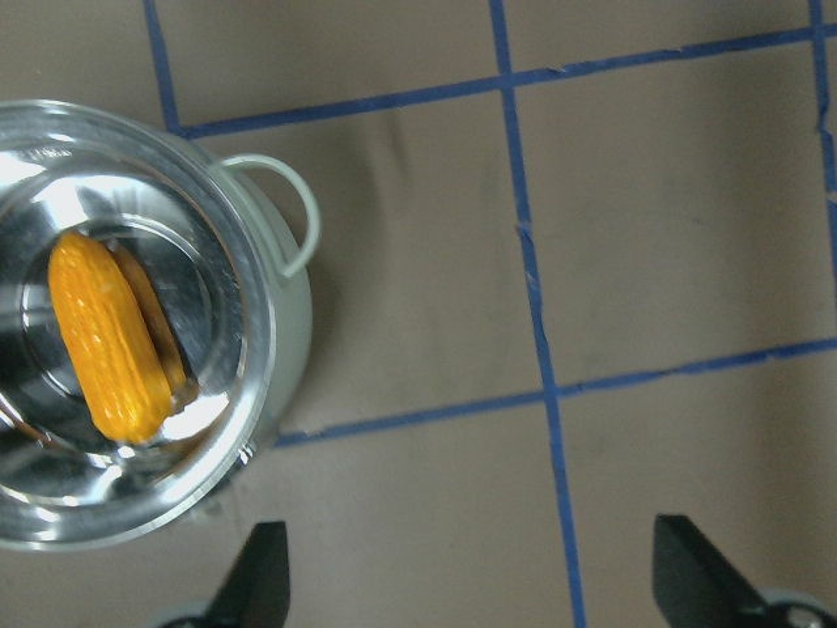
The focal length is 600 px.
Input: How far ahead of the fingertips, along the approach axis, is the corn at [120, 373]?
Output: About 8.1 in
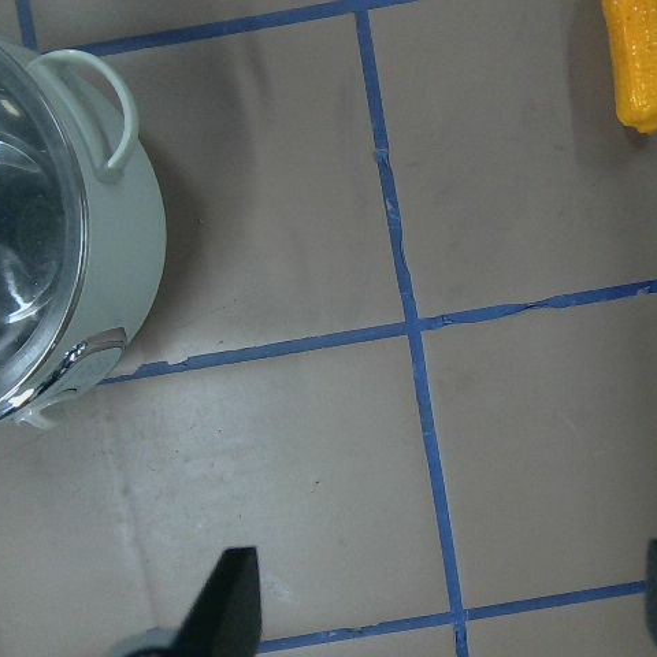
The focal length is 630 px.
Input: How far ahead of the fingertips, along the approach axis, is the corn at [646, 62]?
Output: About 11.1 in
